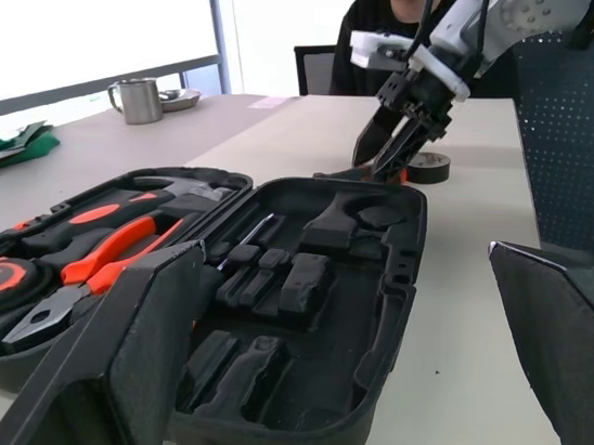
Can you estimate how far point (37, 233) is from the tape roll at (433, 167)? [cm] around 34.3 cm
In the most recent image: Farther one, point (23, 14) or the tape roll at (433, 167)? point (23, 14)
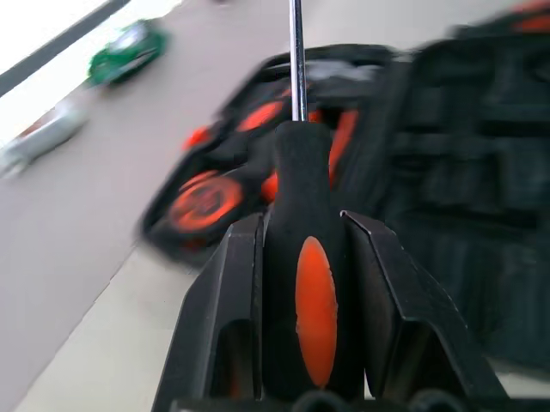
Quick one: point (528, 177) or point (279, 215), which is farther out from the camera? point (528, 177)
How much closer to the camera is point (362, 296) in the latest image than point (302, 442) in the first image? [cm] 7.6 cm
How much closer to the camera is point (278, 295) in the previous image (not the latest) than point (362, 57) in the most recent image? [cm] 5.4 cm
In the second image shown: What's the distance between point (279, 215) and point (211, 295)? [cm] around 2.8 cm
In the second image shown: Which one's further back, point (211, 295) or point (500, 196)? point (500, 196)
